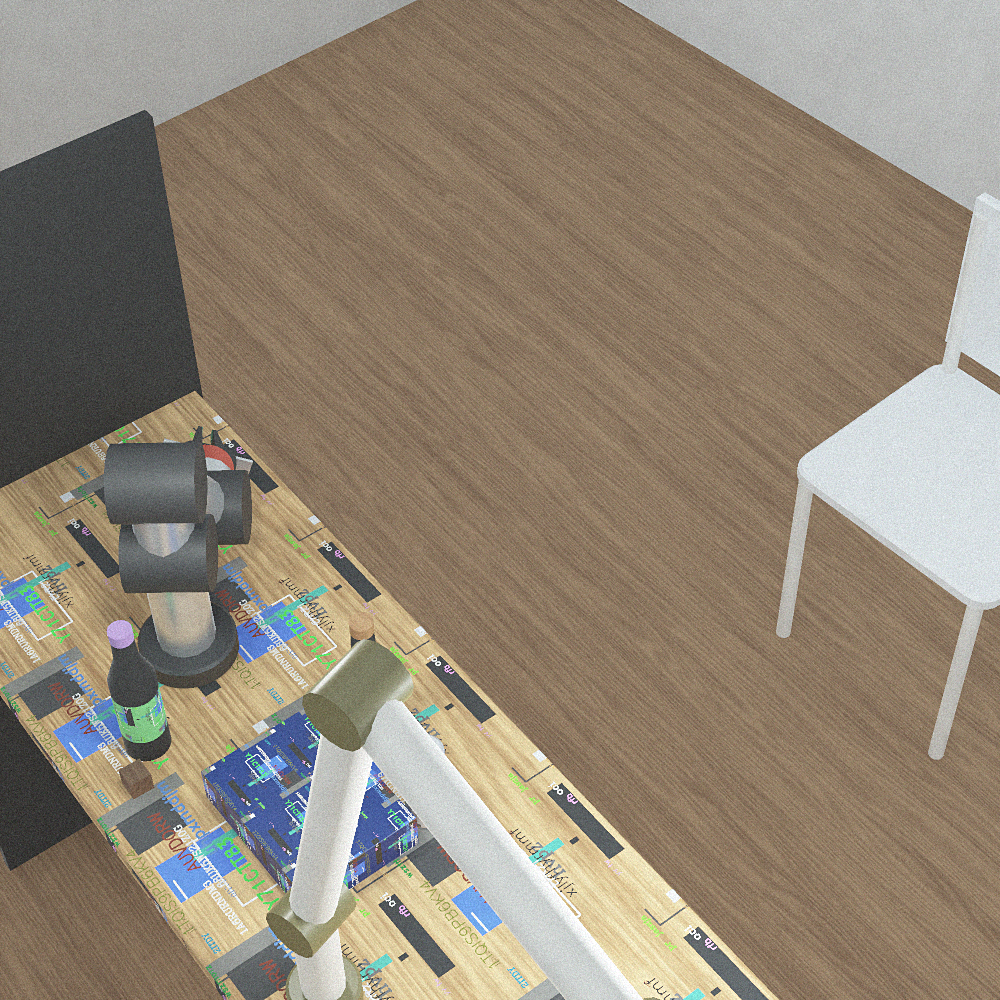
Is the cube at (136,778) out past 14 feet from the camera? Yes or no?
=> no
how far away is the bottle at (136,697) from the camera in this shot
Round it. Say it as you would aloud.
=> eight feet
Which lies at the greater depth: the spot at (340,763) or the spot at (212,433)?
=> the spot at (212,433)
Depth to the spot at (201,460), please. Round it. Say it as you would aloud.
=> eight feet
